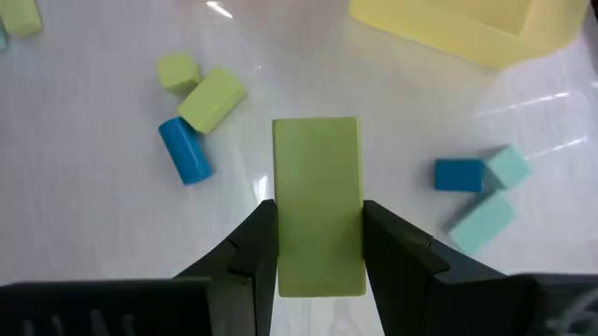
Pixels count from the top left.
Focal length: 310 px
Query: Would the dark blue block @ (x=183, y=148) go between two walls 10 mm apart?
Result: No.
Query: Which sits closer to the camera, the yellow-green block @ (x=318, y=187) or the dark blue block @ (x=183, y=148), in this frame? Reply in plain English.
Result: Between the yellow-green block @ (x=318, y=187) and the dark blue block @ (x=183, y=148), the lens is nearest to the yellow-green block.
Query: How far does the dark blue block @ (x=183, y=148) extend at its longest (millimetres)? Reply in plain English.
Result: Measured end to end, the dark blue block @ (x=183, y=148) is approximately 65 mm.
